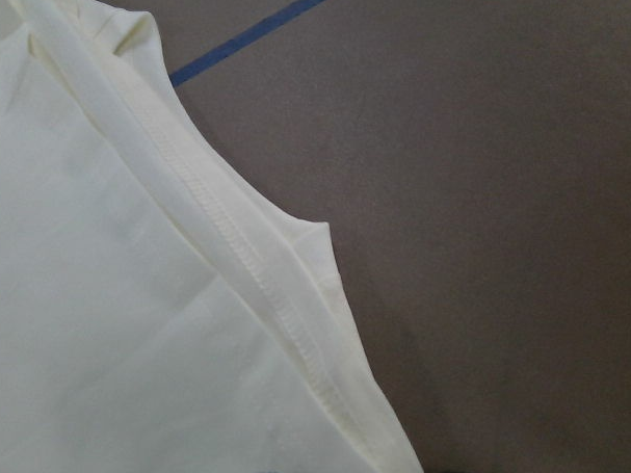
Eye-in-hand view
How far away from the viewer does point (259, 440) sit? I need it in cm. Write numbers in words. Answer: sixteen centimetres
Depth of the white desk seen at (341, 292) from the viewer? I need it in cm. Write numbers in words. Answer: no white desk in view
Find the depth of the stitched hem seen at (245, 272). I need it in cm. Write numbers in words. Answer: eighteen centimetres
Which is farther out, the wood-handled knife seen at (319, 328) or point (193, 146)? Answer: not in this picture
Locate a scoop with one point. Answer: not in frame
